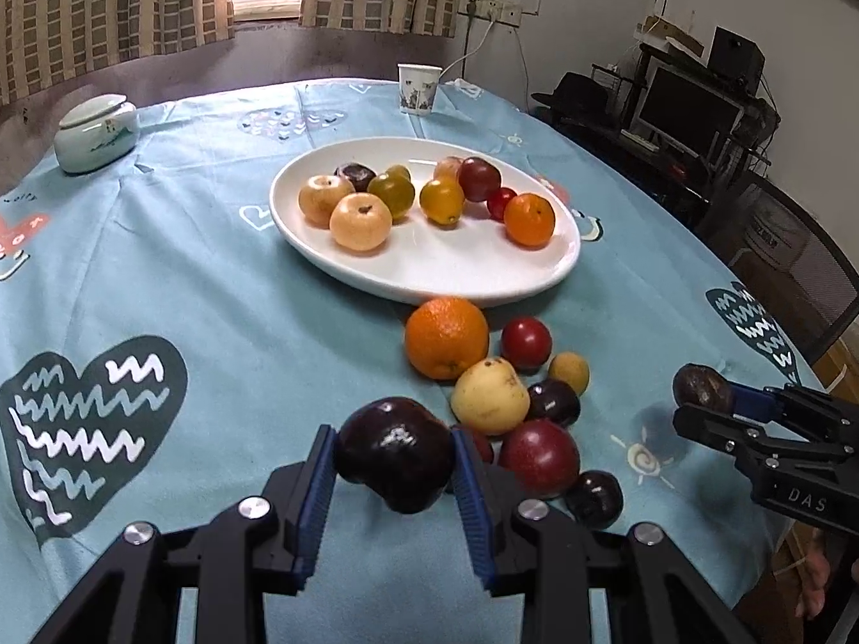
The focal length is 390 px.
To shift a digital zoom from framing the yellow pear to framing the white lidded jar, which horizontal direction must the view pan in the image, right or left?
A. right
B. left
Answer:
B
Which is horizontally closer to the right edge of the image, the monitor or the orange tangerine near (528, 220)?
A. the monitor
B. the orange tangerine
Answer:
A
To keep the monitor from colliding with the dark purple plum near (396, 455), which sideways direction in the image should it not be moved, left or right?
A. right
B. left
Answer:
B
If the camera focused exactly on the white lidded jar, would the paper cup be blurred because it lies in front of the focus or behind the focus?
A. behind the focus
B. in front of the focus
Answer:
A
Suppose one were moved onto the camera's line of sight to the other, both keeping their distances. Which of the monitor or the dark purple plum near (396, 455) would be blocked?
A. the monitor
B. the dark purple plum
Answer:
A
If the white lidded jar and the orange tangerine near (528, 220) were swept leftward together in the camera's view, which of the white lidded jar or the orange tangerine near (528, 220) would be at the back, liable to be bumped from behind?
A. the orange tangerine
B. the white lidded jar
Answer:
A
